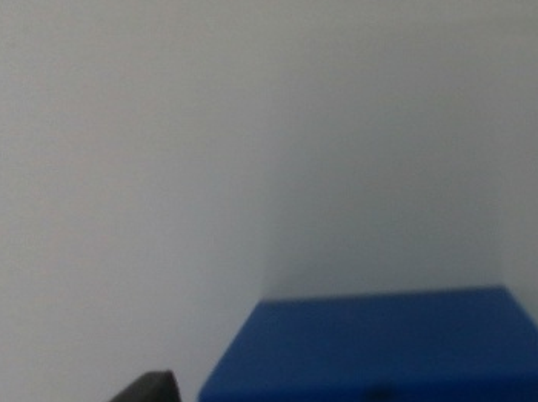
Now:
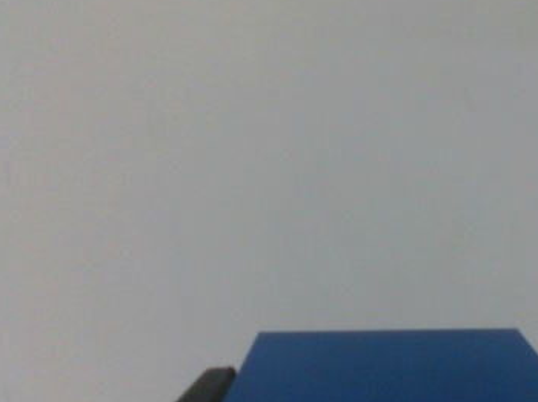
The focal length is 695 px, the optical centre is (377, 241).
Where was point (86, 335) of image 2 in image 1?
out of view
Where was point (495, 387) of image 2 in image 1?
on the gripper
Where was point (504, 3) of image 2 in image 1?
out of view
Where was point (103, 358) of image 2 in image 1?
out of view
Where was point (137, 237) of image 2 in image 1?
out of view
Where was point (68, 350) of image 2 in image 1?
out of view
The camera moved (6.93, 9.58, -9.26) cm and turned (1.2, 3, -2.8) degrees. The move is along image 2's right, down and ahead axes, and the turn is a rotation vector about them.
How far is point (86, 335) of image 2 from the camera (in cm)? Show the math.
Match in image 1: out of view, so can't triangulate
Depth ≈ 25.6 cm
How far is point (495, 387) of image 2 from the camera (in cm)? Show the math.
Match in image 1: it moves with the camera, so can't triangulate
Depth ≈ 11.5 cm
